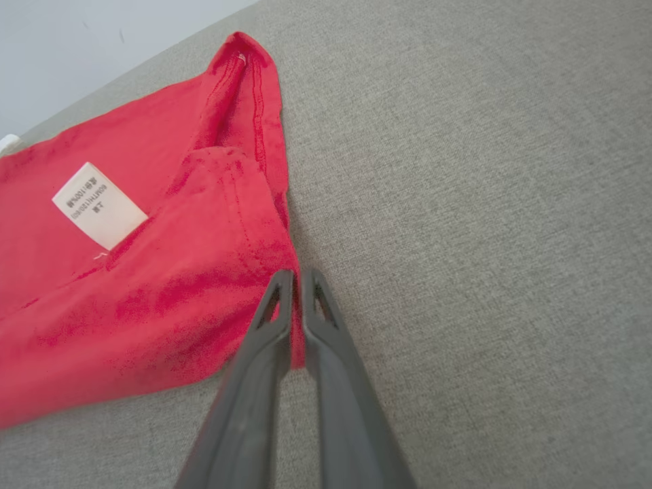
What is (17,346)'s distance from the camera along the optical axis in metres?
0.150

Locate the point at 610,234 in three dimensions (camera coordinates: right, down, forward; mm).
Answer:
(99, -3, 117)

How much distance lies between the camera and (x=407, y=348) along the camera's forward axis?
118mm

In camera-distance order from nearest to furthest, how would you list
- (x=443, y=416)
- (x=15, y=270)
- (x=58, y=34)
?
(x=443, y=416), (x=15, y=270), (x=58, y=34)

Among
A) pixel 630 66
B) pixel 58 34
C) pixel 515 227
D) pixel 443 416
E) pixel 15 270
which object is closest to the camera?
pixel 443 416

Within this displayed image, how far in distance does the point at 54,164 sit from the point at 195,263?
211 mm

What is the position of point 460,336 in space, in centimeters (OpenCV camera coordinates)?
(4.7, 3.2, 11.5)

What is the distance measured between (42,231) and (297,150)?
0.577 ft

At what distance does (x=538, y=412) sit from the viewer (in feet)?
0.325

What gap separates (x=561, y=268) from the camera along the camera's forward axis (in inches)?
4.60

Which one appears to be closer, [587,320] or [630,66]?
[587,320]

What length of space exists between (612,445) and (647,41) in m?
0.183

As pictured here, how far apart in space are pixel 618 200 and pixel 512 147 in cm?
4.4

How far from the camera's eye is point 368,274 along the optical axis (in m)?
0.135

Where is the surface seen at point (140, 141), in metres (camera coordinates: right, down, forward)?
(-0.129, -0.071, 0.226)

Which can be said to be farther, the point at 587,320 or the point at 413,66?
the point at 413,66

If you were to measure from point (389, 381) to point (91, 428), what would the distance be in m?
0.135

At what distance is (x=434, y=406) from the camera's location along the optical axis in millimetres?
107

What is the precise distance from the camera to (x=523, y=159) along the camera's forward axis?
0.143m

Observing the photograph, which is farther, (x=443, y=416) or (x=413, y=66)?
(x=413, y=66)

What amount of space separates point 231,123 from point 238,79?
0.039 metres

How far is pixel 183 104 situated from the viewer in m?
0.229

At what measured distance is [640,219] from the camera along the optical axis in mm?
117
